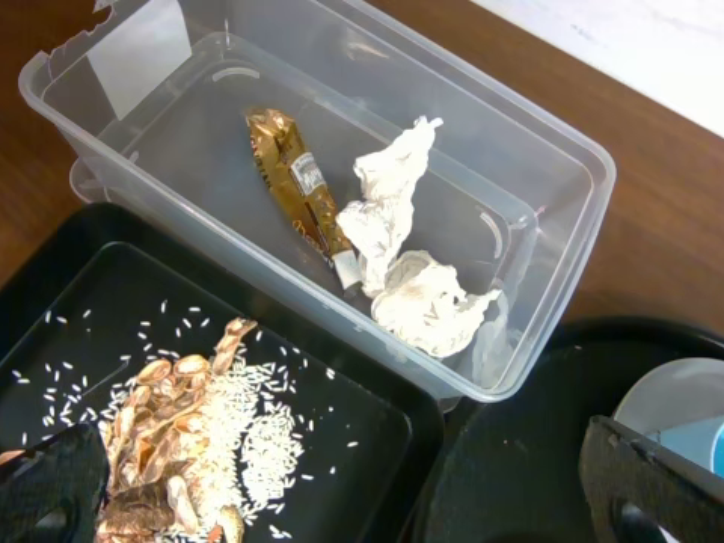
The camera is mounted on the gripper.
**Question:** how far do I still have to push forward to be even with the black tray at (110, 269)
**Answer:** 23.0 cm

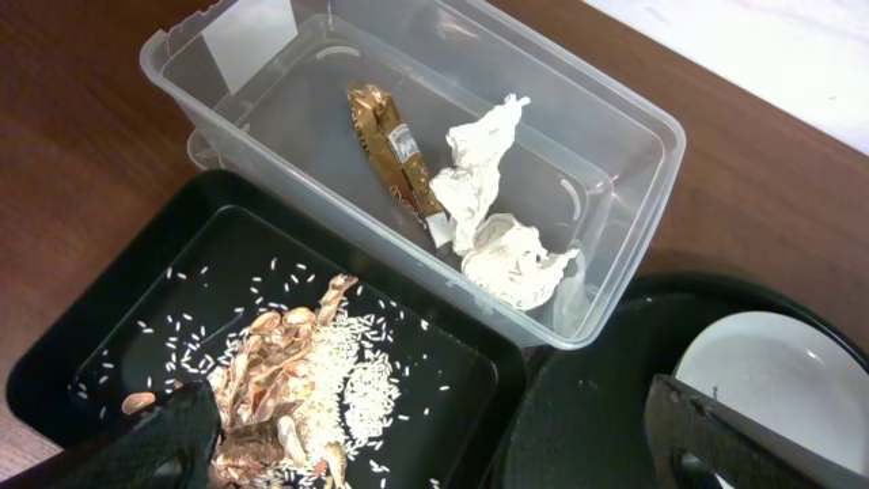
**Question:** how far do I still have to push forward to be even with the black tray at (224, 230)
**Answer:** 23.3 cm

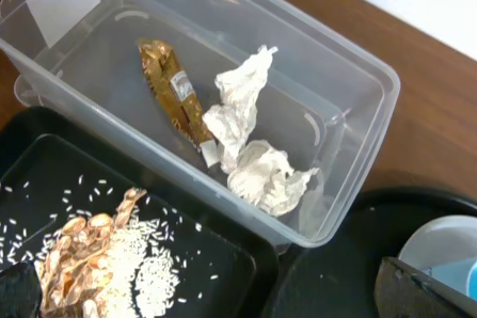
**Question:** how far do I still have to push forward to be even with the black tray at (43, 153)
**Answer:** 23.1 cm

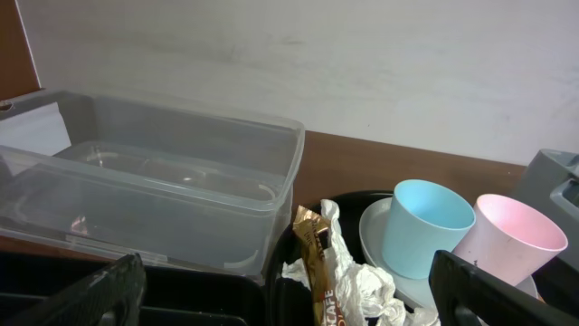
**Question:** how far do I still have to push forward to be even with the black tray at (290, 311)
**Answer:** 10.5 cm

